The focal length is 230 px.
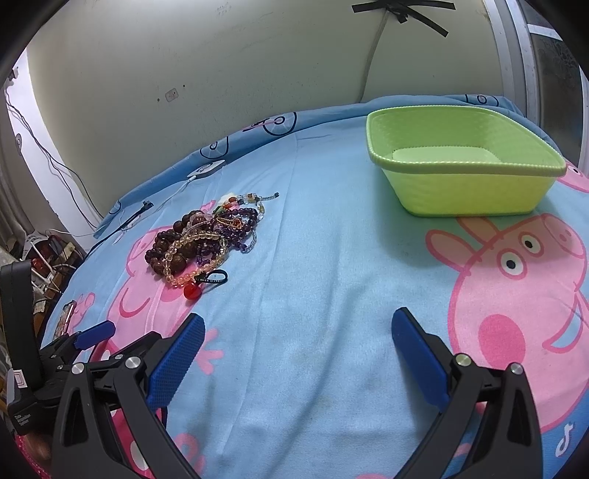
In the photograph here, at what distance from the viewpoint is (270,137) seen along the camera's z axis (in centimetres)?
39.7

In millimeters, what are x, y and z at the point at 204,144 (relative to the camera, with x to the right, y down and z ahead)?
(-212, -248, 447)

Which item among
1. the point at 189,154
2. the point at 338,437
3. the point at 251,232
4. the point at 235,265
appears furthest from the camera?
the point at 189,154

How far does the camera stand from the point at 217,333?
0.142 m

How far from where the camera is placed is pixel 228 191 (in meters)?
0.311

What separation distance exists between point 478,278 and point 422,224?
6.0 cm

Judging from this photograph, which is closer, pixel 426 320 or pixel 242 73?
pixel 426 320

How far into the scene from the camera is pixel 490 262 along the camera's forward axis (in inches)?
4.09

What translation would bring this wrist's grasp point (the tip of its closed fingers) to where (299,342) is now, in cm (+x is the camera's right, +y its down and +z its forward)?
(0.1, 1.4, -0.9)

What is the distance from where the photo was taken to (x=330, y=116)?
352mm

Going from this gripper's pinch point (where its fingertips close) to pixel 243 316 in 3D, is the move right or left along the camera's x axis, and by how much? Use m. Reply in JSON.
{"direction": "left", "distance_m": 0.037}

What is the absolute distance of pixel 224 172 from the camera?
0.385 meters

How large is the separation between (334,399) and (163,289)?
192mm

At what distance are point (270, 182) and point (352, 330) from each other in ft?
0.722

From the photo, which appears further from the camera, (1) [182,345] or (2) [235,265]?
(2) [235,265]

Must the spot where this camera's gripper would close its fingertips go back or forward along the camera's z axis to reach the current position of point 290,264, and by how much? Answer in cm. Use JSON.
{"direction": "forward", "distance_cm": 3.7}

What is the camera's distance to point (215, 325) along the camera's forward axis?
147 millimetres

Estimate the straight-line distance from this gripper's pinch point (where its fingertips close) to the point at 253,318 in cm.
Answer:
3.2

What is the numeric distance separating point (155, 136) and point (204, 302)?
1.636 feet

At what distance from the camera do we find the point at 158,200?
0.444 metres

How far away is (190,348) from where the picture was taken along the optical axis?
0.093m

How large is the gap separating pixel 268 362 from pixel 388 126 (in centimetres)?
26.7

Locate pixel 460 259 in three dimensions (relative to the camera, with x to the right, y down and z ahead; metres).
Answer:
(0.104, 0.005, 0.116)

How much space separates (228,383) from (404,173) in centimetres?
16.2

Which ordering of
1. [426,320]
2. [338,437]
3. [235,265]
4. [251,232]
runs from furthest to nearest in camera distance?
[251,232], [235,265], [426,320], [338,437]

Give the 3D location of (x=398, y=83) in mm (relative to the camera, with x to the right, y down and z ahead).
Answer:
(200, -330, 317)

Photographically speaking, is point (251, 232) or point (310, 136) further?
point (310, 136)
